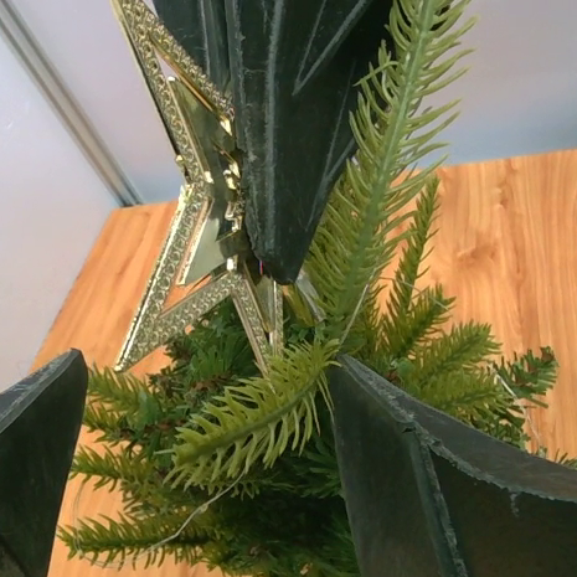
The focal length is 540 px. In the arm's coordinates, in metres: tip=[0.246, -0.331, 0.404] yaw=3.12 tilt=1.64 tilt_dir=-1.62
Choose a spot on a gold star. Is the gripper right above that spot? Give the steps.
Gold star: at (206, 253)
Spot straight below the gripper: below the image
Error right in the image ≈ 0.025 m
Error up in the image ≈ -0.017 m, after correcting for the viewing angle (in raw pixels, the point is above the landing spot)
Image right, in the arm's axes = (cos(yaw), sin(yaw)) = (cos(3.12), sin(3.12)) = (-1.000, 0.022)
Image up, in the arm's axes = (-sin(yaw), cos(yaw)) = (-0.022, -1.000)
Move = error right · image right + error up · image up = 0.025 · (-1.000, 0.022) + (-0.017) · (-0.022, -1.000) = (-0.025, 0.018) m
Target = tip + move = (0.246, -0.331) + (-0.025, 0.018) = (0.221, -0.313) m
Distance to move = √((-0.025)² + 0.018²) = 0.031 m
Lined up (within 0.02 m)? 0.031 ≥ 0.02, so no
